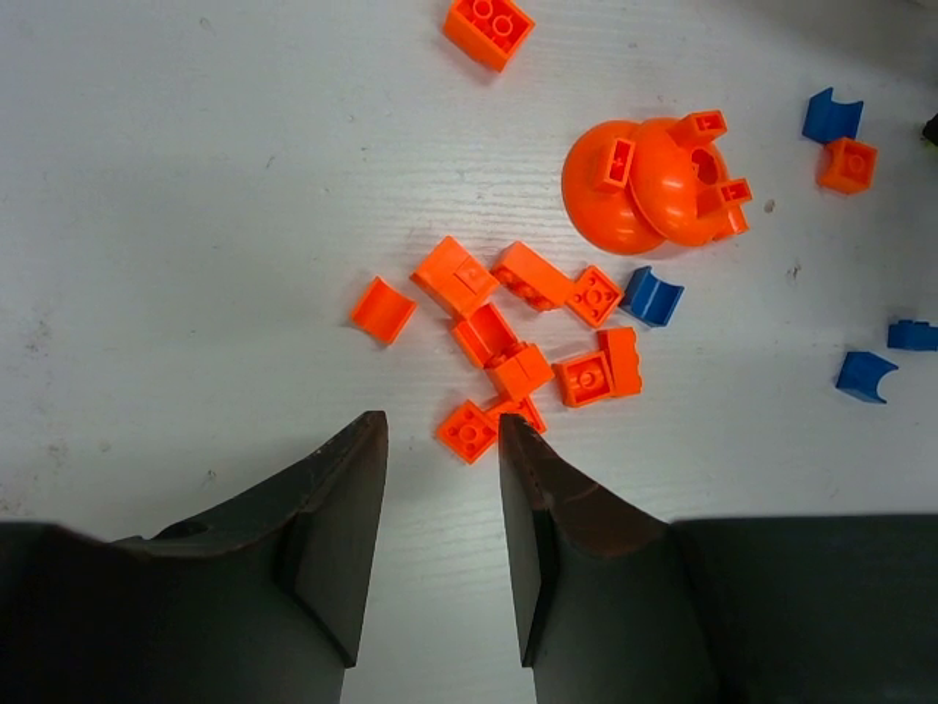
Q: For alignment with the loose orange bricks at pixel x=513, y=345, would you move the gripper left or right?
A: right
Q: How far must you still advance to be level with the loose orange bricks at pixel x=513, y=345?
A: 3.9 centimetres
